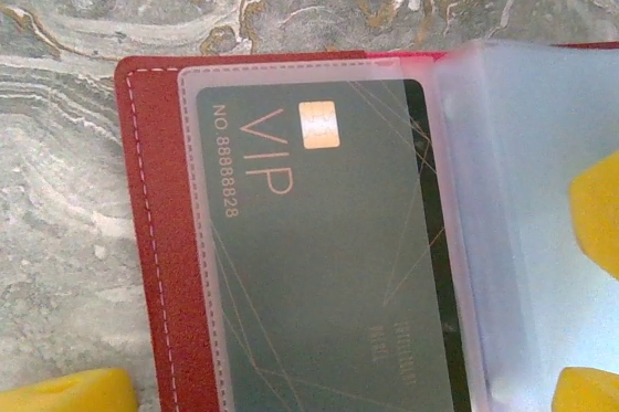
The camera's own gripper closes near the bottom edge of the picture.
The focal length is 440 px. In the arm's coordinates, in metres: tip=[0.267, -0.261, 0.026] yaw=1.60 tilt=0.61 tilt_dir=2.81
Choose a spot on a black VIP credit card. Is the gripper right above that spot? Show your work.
Black VIP credit card: pixel (317, 295)
Spot straight below the gripper: (337, 388)
Gap right in the image ~ -0.004 m
Gap up in the image ~ 0.021 m
Image right, in the arm's axes = (cos(yaw), sin(yaw)) = (cos(1.60), sin(1.60)) = (-0.029, 1.000)
Image up, in the arm's axes = (-sin(yaw), cos(yaw)) = (-1.000, -0.029)
Move = gap right * image right + gap up * image up = -0.004 * (-0.029, 1.000) + 0.021 * (-1.000, -0.029) = (-0.021, -0.005) m
Goal = tip + move = (0.267, -0.261) + (-0.021, -0.005) = (0.246, -0.266) m
Distance to move = sqrt((-0.021)**2 + (-0.005)**2) = 0.022 m
Lined up (within 0.02 m)? 0.022 >= 0.02, so no
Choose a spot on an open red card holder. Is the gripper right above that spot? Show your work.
Open red card holder: pixel (151, 240)
Spot straight below the gripper: (337, 388)
Gap right in the image ~ -0.040 m
Gap up in the image ~ 0.032 m
Image right, in the arm's axes = (cos(yaw), sin(yaw)) = (cos(1.60), sin(1.60)) = (-0.029, 1.000)
Image up, in the arm's axes = (-sin(yaw), cos(yaw)) = (-1.000, -0.029)
Move = gap right * image right + gap up * image up = -0.040 * (-0.029, 1.000) + 0.032 * (-1.000, -0.029) = (-0.031, -0.041) m
Goal = tip + move = (0.267, -0.261) + (-0.031, -0.041) = (0.236, -0.302) m
Distance to move = sqrt((-0.031)**2 + (-0.041)**2) = 0.051 m
Lined up (within 0.02 m)? 0.051 >= 0.02, so no
